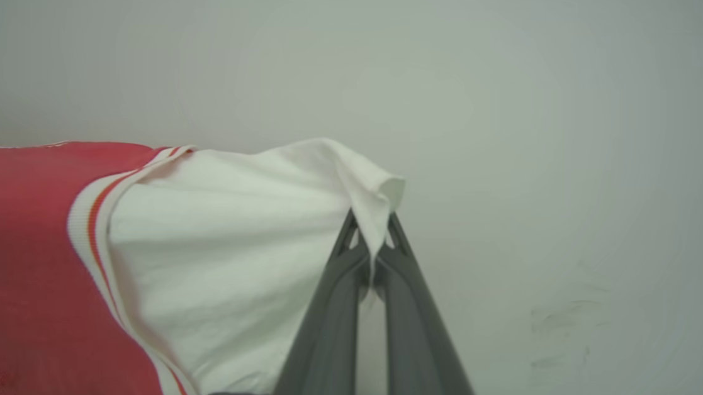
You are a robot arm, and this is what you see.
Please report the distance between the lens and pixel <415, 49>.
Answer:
around 26.1 cm
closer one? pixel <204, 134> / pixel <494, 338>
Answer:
pixel <204, 134>
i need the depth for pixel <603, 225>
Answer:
around 33.2 cm
